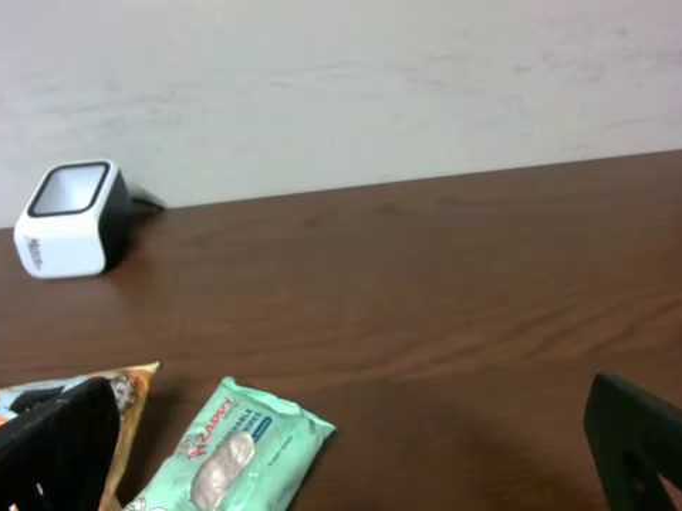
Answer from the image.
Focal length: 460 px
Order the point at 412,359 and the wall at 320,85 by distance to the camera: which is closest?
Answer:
the point at 412,359
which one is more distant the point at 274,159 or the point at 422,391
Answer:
the point at 274,159
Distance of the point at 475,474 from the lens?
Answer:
25.2 cm
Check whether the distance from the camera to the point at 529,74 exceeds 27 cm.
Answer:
yep
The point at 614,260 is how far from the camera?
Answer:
41.2 cm
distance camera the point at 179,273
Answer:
47.2 cm
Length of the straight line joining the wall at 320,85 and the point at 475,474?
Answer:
44.4 cm
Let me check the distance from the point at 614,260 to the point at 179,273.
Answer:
41.6 cm
